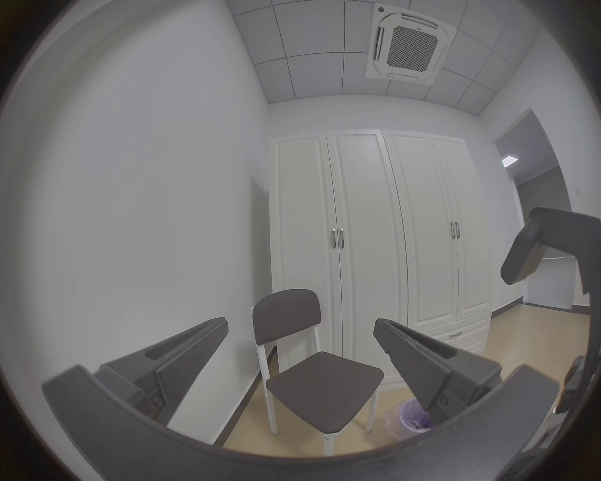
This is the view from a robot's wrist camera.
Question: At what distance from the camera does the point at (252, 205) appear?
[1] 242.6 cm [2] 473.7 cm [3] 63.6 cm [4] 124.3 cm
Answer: 4

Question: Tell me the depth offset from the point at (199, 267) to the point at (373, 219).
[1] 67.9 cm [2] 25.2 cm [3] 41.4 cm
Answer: 2

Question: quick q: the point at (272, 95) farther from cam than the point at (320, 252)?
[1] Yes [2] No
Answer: 1

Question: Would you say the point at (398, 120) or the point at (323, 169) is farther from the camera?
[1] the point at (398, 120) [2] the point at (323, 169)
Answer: 1

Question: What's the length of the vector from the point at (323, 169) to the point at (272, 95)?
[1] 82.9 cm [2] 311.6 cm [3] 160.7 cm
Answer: 3

